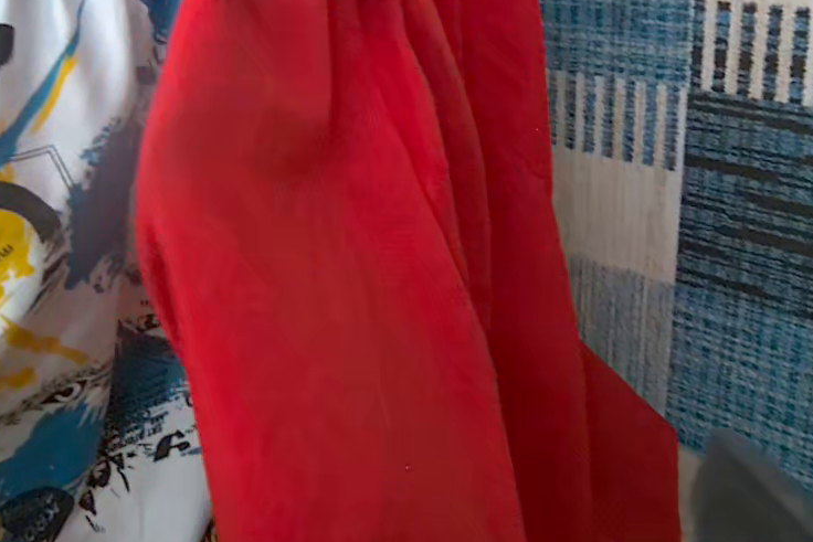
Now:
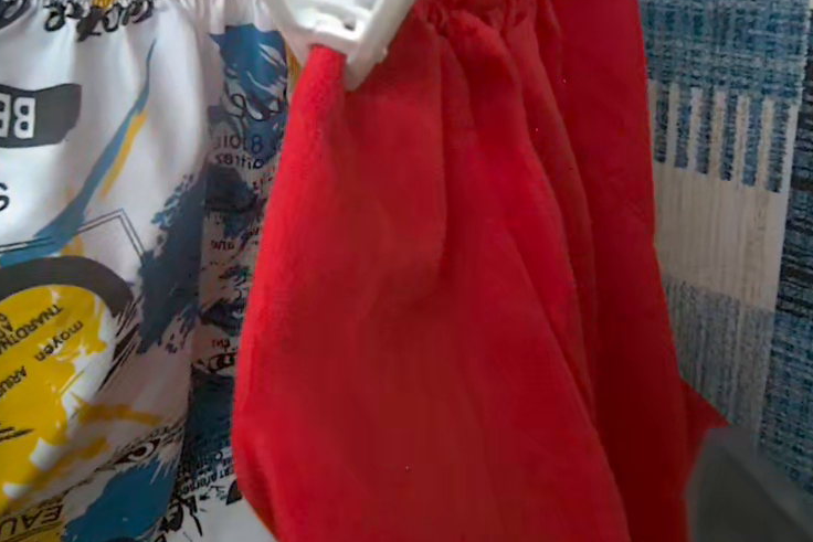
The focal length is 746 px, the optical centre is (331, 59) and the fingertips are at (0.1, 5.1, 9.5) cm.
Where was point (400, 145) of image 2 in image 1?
[288, 20]
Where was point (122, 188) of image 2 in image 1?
[52, 125]
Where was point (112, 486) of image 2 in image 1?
[39, 428]
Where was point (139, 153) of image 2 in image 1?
[69, 95]
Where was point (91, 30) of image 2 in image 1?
out of view
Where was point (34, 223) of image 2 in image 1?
out of view
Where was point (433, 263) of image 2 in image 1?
[319, 126]
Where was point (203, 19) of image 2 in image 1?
out of view
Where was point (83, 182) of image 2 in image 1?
[15, 116]
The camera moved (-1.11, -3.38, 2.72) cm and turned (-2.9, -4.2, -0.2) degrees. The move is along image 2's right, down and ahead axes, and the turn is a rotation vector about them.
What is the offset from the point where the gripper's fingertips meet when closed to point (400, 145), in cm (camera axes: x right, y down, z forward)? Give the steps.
In image 1: (288, 20)
Lens distortion: small
Without the rotation = (288, 20) rotated by (2.9, 4.2, 0.2) degrees = (343, -18)
Shift in y = -18 − 145 = -163 px
Pixels from centre = -18 − 59 = -77 px
Depth = (focal length × move down − pixels from centre × move ahead) / shift = (746 × (-3.38) − (-77) × 2.72) / (-163) = (-2521.48 − (-209.44)) / (-163) = -2312.04 / (-163) = 14.2 cm
Right of the camera = (x − centre x) × depth / focal length = (400 − 331) × 14.2 / 746 = 1.3 cm
Down from the camera = (y − centre y) × depth / focal length = (145 − 59) × 14.2 / 746 = 1.6 cm
Offset = (right, down, depth) − fingertips = (1.3, 1.6, 14.2) − (0.1, 5.1, 9.5) = (1.2, -3.5, 4.7) cm
Would closing now pinch that exact spot? no
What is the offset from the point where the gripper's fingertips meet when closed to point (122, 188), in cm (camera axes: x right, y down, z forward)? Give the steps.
In image 1: (52, 125)
Lens distortion: small
Without the rotation = (52, 125) rotated by (2.9, 4.2, 0.2) degrees = (113, 85)
Shift in y = 85 − 188 = -103 px
Pixels from centre = 85 − 59 = 26 px
Depth = (focal length × move down − pixels from centre × move ahead) / shift = (746 × (-3.38) − 26 × 2.72) / (-103) = (-2521.48 − 70.72) / (-103) = -2592.2 / (-103) = 25.2 cm
Right of the camera ≈ -7.1 cm
Down from the camera ≈ 4.0 cm
Offset = (right, down, depth) − fingertips = (-7.1, 4.0, 25.2) − (0.1, 5.1, 9.5) = (-7.2, -1.1, 15.7) cm
Would closing now pinch that exact spot? no
